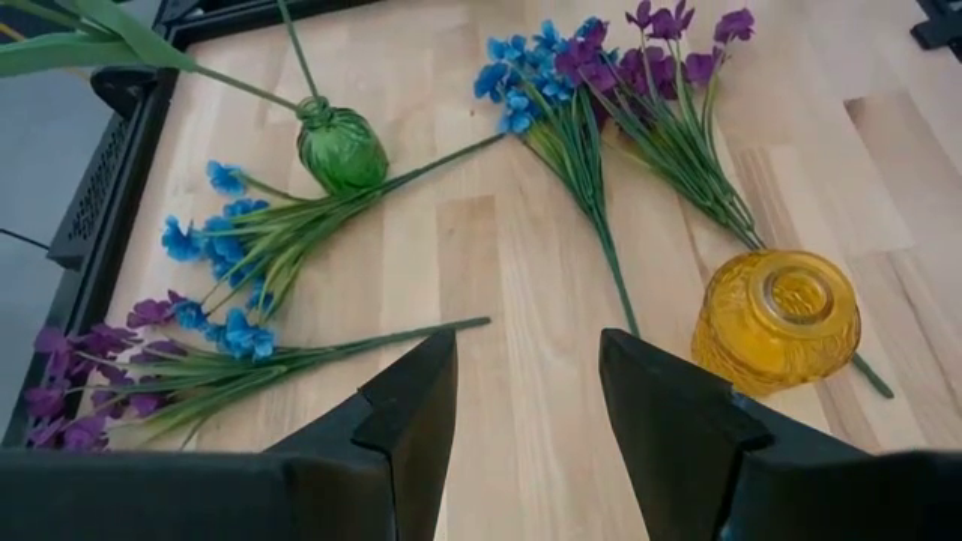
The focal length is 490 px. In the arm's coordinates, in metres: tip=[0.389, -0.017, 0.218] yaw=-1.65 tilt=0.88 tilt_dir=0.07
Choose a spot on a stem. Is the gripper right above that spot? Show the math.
Stem: pixel (202, 69)
Going straight down, the gripper lands at: (563, 480)
Offset right in the picture ≈ -0.192 m
Offset up in the picture ≈ 0.211 m
Picture right, in the arm's axes = (cos(yaw), sin(yaw)) = (cos(-1.65), sin(-1.65)) = (-0.079, -0.997)
Picture up, in the arm's axes = (-sin(yaw), cos(yaw)) = (0.997, -0.079)
Move = offset right * picture right + offset up * picture up = -0.192 * (-0.079, -0.997) + 0.211 * (0.997, -0.079) = (0.226, 0.175) m
New position = tip + move = (0.389, -0.017) + (0.226, 0.175) = (0.615, 0.158) m
Length of the move = sqrt(0.226^2 + 0.175^2) = 0.286 m
Lined up (within 0.02 m)? 0.286 >= 0.02, so no
